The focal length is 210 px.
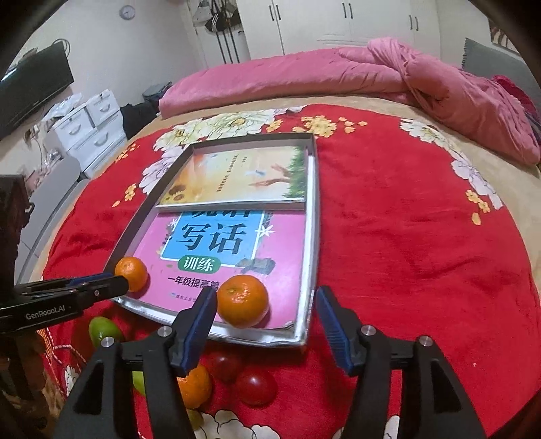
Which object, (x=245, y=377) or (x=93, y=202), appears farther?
(x=93, y=202)

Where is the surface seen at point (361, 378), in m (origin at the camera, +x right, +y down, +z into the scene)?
(0.031, 0.047, 0.052)

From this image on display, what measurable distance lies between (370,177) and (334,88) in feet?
1.564

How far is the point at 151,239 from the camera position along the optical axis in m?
0.243

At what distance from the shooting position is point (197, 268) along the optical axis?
8.00 inches

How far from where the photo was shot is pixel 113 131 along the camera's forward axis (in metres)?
1.042

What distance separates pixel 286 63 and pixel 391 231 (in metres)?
0.714

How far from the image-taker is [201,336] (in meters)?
0.084

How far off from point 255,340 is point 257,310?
0.023m

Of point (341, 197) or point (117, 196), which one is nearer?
point (341, 197)

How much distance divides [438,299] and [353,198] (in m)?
0.148

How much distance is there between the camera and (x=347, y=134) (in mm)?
308

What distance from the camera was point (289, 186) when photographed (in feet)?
0.800

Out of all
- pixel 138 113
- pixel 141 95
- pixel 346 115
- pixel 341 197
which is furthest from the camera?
pixel 141 95

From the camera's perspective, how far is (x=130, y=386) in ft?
0.174

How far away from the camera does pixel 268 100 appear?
0.551m

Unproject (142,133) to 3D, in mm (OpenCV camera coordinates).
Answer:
(-501, -409, 640)

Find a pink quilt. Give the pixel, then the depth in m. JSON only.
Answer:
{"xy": [338, 74], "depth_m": 0.475}
